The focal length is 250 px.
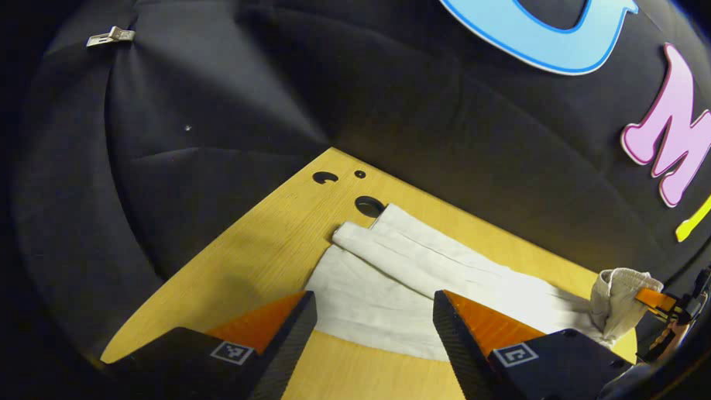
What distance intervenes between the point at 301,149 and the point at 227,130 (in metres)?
0.17

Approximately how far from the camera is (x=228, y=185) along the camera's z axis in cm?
46.3

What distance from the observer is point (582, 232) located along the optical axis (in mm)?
383

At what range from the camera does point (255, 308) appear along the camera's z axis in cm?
21.4

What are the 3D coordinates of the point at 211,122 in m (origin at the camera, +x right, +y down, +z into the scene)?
(-0.288, -0.166, 0.410)

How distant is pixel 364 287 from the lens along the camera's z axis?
27.1 centimetres

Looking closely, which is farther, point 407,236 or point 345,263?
point 407,236

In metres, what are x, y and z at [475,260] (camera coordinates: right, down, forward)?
(0.199, 0.118, 0.370)

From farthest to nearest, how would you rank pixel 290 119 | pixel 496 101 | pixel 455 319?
pixel 290 119, pixel 496 101, pixel 455 319

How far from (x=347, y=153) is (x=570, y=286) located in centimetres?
63.2

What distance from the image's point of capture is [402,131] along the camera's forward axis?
407 millimetres

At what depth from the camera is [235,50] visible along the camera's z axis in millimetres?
330

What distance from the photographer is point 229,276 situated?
0.757 feet

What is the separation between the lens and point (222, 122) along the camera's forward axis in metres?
0.42

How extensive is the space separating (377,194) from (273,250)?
230 millimetres

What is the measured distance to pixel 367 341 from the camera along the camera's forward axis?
0.703 ft

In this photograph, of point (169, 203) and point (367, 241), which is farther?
point (169, 203)

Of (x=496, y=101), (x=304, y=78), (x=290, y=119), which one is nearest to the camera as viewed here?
(x=496, y=101)

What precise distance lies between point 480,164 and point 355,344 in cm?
36.9

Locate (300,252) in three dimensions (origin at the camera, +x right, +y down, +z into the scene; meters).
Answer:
(-0.067, 0.072, 0.290)

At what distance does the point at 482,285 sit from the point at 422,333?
0.15 m

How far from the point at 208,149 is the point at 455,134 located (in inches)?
18.80
